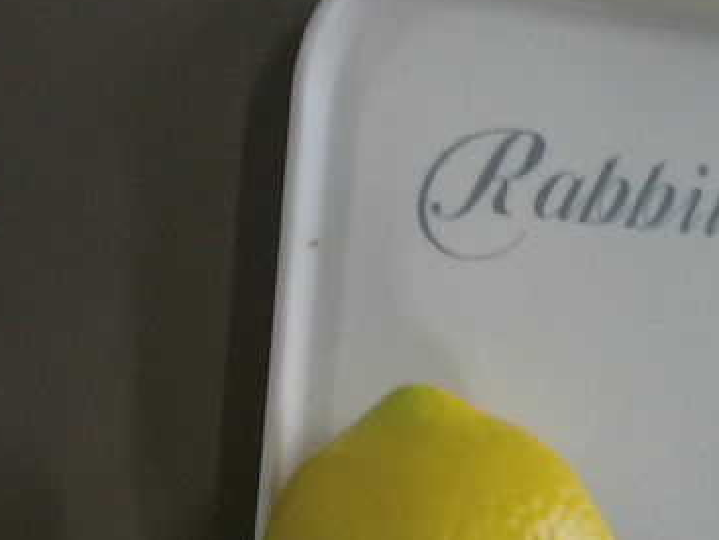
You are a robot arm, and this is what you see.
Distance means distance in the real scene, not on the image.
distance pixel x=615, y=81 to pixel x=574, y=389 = 5.8 centimeters
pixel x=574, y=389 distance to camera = 16.7 centimeters
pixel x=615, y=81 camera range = 17.0 centimeters
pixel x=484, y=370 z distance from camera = 16.2 centimeters
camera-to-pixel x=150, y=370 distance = 15.7 centimeters
